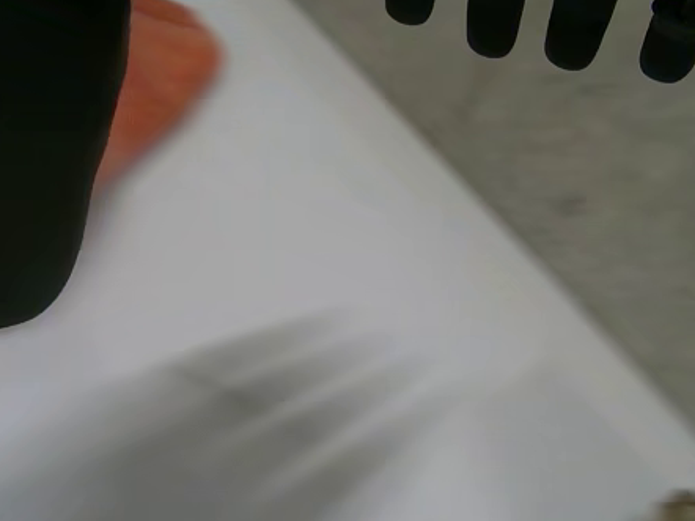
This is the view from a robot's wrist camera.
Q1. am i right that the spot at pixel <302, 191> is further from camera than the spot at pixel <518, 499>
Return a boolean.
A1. True

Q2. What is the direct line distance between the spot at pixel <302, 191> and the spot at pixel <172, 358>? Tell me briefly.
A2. Around 205 millimeters.

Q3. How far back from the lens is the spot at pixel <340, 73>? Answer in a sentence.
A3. It's about 730 millimeters away.

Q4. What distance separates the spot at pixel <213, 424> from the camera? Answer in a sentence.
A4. I'd estimate 250 millimeters.

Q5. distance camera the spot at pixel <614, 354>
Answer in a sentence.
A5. The camera is 645 millimeters from the spot at pixel <614, 354>.

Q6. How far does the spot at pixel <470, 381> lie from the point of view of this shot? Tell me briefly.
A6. Around 399 millimeters.

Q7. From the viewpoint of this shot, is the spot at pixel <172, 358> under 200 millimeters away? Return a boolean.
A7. False

